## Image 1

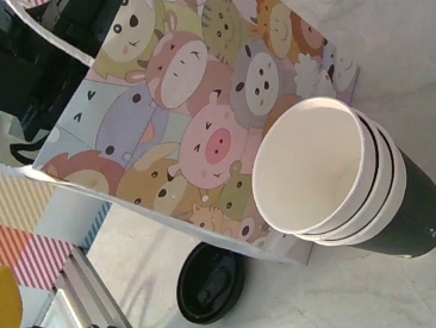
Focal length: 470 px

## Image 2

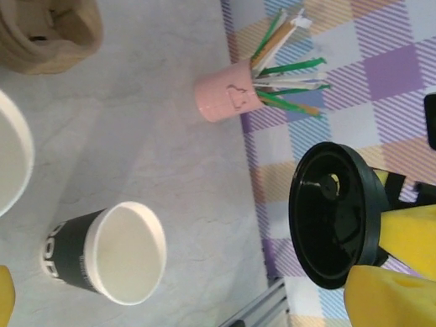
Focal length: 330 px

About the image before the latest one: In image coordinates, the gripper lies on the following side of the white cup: left.
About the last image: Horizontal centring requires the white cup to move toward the right.
